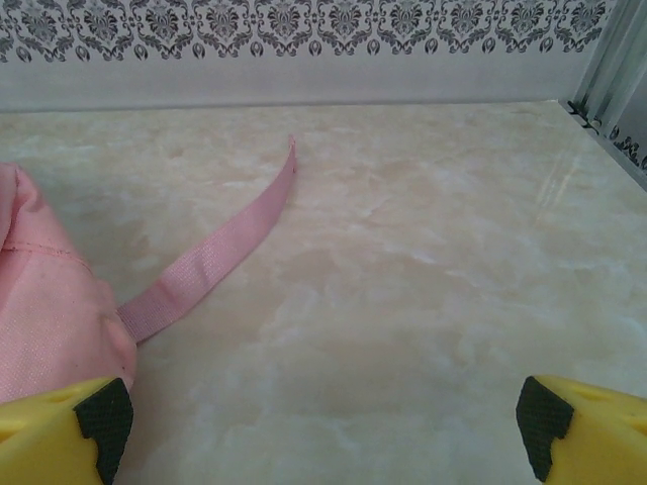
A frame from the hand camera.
The camera sees the student bag seen at (40, 293) at a depth of 15 centimetres.
Of point (265, 147) and point (426, 321), the one nearer the lens is point (426, 321).
In this photo, of point (520, 352) and point (321, 451), the more distant one is point (520, 352).
The picture puts point (113, 252) at a depth of 26 centimetres.
When point (515, 280) and point (60, 443) are compared by distance to the camera, the closer is point (60, 443).
